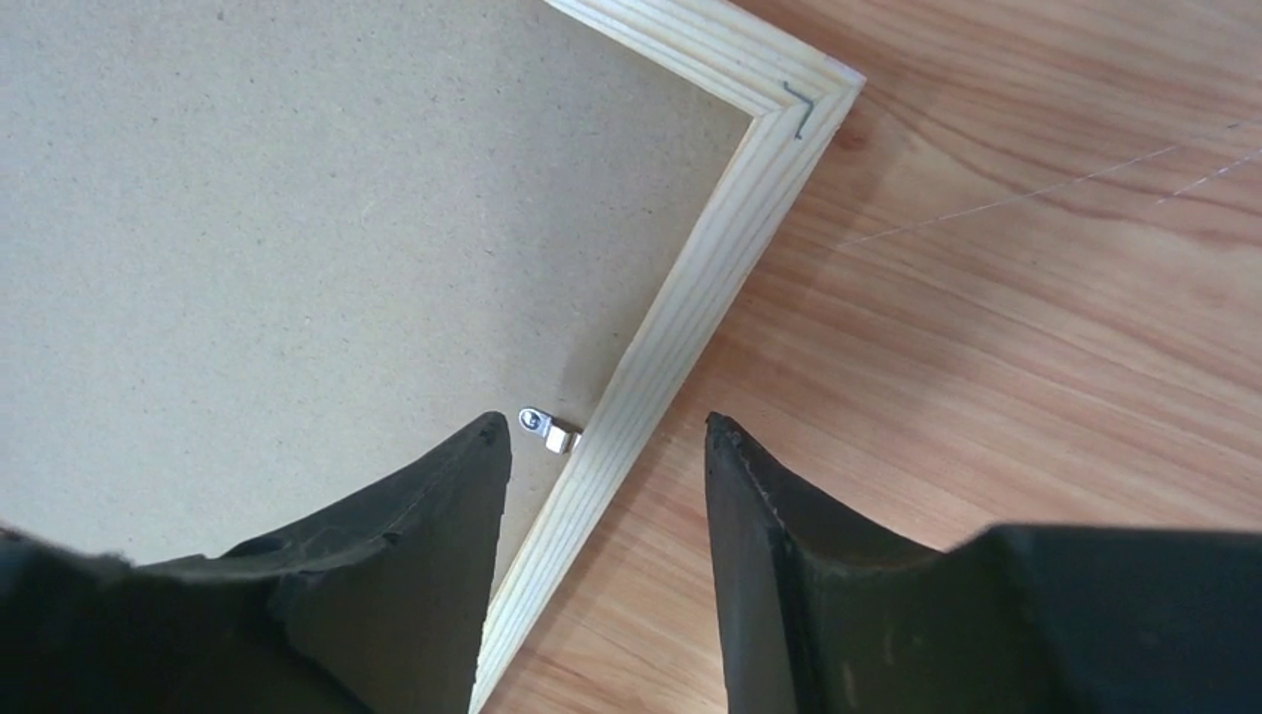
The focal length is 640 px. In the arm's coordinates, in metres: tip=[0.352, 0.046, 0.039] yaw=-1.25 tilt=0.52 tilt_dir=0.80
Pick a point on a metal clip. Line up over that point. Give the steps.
Metal clip: at (558, 435)
Where the gripper would land: (612, 407)
Offset right in the image: about -0.018 m
Offset up in the image: about -0.015 m
Image right, in the arm's axes = (cos(yaw), sin(yaw)) = (cos(-1.25), sin(-1.25)) = (0.315, -0.949)
Image up, in the arm's axes = (-sin(yaw), cos(yaw)) = (0.949, 0.315)
Move = offset right * image right + offset up * image up = -0.018 * (0.315, -0.949) + (-0.015) * (0.949, 0.315) = (-0.020, 0.012) m
Target = tip + move = (0.352, 0.046) + (-0.020, 0.012) = (0.332, 0.058) m
Distance to move = sqrt((-0.020)^2 + 0.012^2) = 0.023 m
Lined up to begin with (within 0.02 m)? 0.023 >= 0.02, so no
